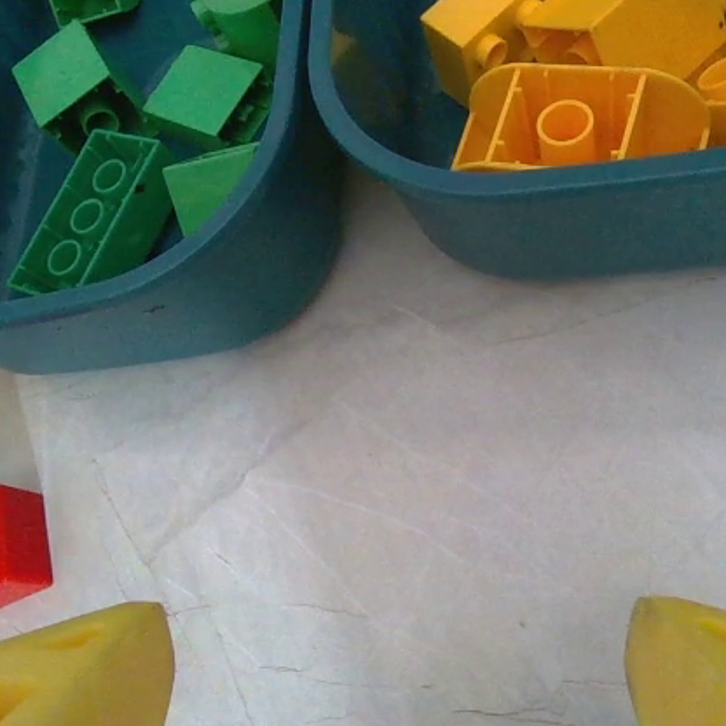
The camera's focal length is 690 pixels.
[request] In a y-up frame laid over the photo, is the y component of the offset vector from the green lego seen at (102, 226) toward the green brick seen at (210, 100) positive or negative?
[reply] Positive
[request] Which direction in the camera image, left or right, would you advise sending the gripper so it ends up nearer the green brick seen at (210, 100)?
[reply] Left
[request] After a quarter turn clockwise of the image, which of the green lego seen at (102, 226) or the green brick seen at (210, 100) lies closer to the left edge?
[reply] The green lego
